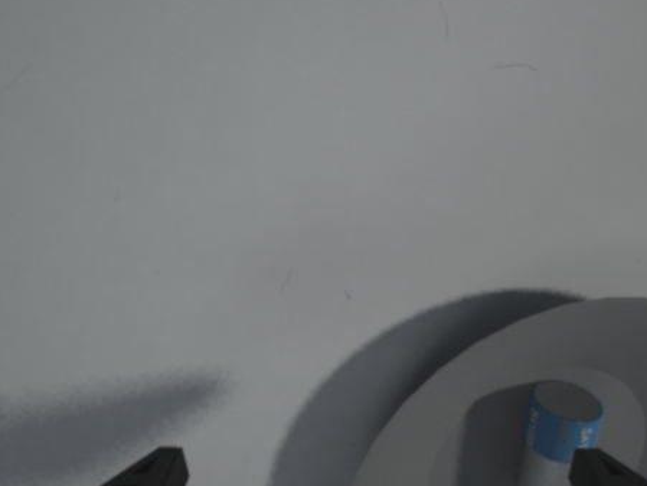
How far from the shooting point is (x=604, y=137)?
0.533ft

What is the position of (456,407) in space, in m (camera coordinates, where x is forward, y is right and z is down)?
(0.181, 0.050, 0.062)

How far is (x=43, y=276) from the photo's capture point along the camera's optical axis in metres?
0.153

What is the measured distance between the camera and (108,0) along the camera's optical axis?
132 mm

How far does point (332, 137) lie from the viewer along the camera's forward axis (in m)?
0.151

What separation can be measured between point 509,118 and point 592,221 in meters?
0.053

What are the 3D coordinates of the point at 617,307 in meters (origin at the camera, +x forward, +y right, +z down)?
(0.161, 0.102, 0.022)

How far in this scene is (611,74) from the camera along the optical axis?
15.5 cm

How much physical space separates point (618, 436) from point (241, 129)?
20.4cm

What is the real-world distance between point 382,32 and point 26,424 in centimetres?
16.7

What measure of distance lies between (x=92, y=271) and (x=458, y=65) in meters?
0.127

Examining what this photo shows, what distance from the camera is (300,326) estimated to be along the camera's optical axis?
0.170 m

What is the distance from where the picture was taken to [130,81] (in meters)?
0.139

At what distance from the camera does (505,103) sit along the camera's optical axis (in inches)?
6.06
